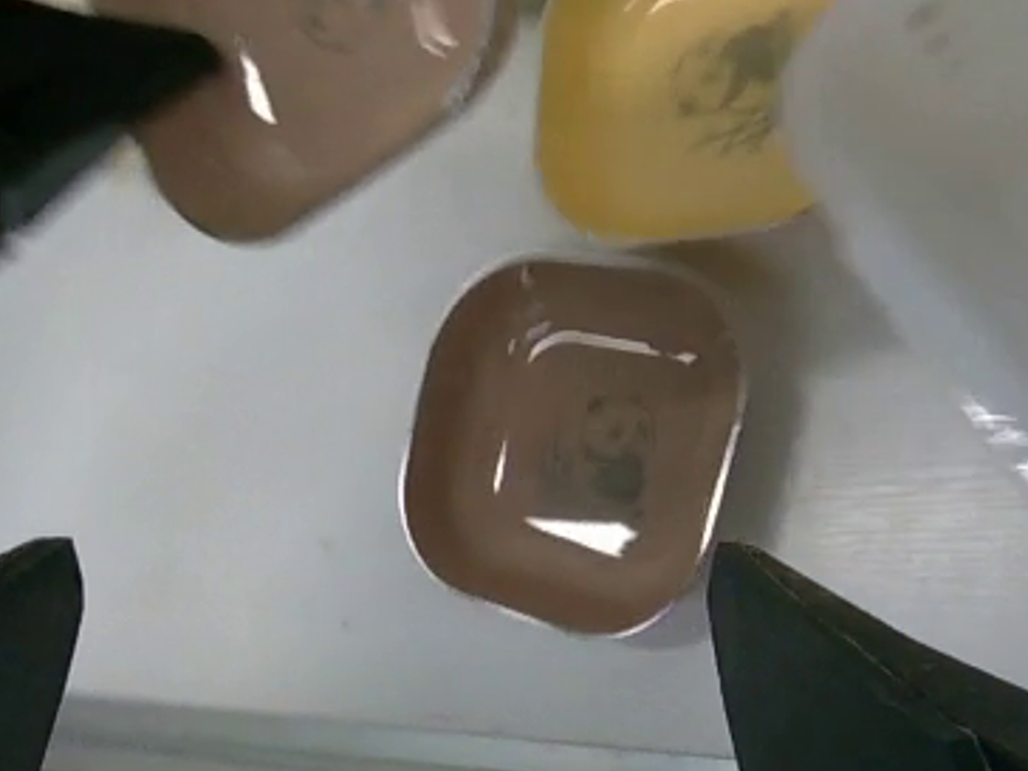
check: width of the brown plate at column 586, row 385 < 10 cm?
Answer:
No.
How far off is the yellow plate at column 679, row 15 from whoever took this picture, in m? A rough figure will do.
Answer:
Relative to the camera, the yellow plate at column 679, row 15 sits at a depth of 0.46 m.
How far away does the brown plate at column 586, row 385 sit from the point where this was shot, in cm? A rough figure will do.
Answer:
The camera is separated from the brown plate at column 586, row 385 by 47 cm.
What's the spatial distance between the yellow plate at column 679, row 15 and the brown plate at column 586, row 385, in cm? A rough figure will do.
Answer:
The distance of the yellow plate at column 679, row 15 from the brown plate at column 586, row 385 is about 16 cm.
